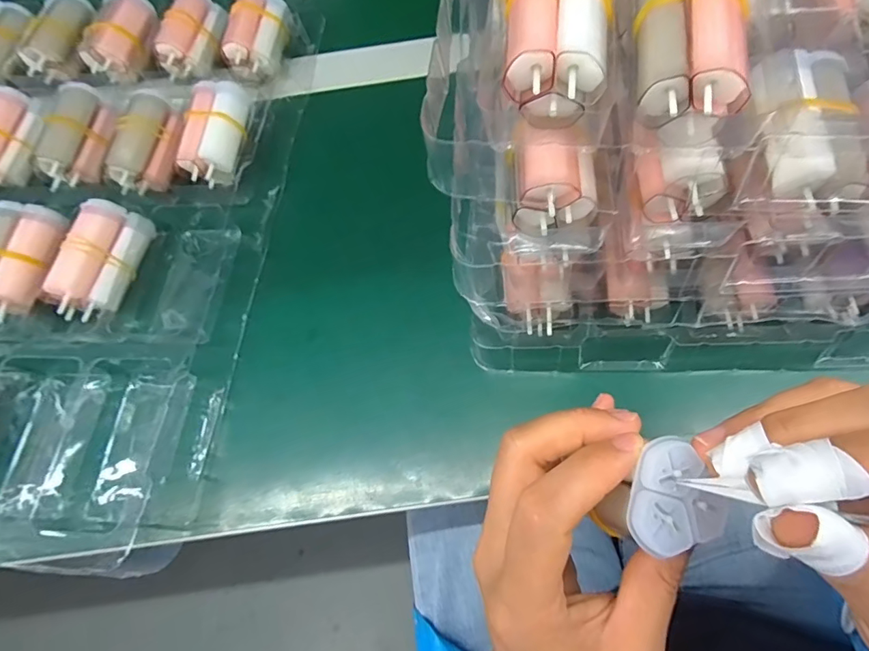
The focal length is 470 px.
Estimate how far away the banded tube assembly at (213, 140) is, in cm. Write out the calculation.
Endpoints: (231, 81), (209, 187)
Actual size ≈ 7.0 cm
Apparent size = sqrt((231 - 209)^2 + (187 - 81)^2) = 108 px
Depth = focal length * actual size / apparent size = 470 * 7.0 / 108 = 30.5 cm
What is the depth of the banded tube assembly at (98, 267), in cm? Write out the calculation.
Endpoints: (122, 207), (66, 320)
Actual size ≈ 7.4 cm
Apparent size = sqrt((122 - 66)^2 + (320 - 207)^2) = 126 px
Depth = focal length * actual size / apparent size = 470 * 7.4 / 126 = 27.6 cm
